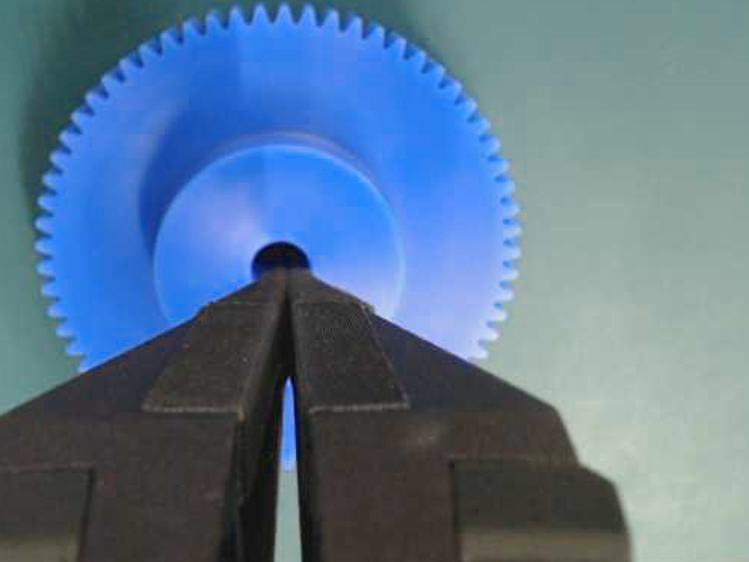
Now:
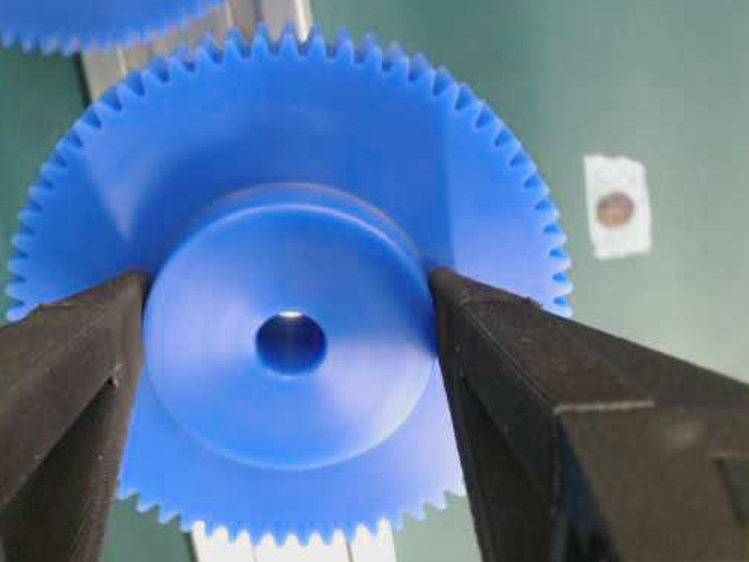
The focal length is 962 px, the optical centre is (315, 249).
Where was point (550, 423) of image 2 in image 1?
on the gripper
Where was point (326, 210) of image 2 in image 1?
moved
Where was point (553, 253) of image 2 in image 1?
moved
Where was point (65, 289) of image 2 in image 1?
moved
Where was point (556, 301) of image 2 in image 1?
moved
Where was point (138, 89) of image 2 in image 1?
moved
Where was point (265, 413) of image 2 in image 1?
out of view
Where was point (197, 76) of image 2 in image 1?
moved
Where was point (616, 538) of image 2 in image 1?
on the gripper
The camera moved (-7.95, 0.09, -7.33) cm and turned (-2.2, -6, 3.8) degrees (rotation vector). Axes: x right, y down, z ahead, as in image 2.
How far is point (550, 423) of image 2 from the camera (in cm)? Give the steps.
In image 1: it moves with the camera, so can't triangulate
Depth: about 10.1 cm
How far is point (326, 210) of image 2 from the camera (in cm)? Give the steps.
In image 1: it moved, so can't triangulate
Depth: about 14.9 cm
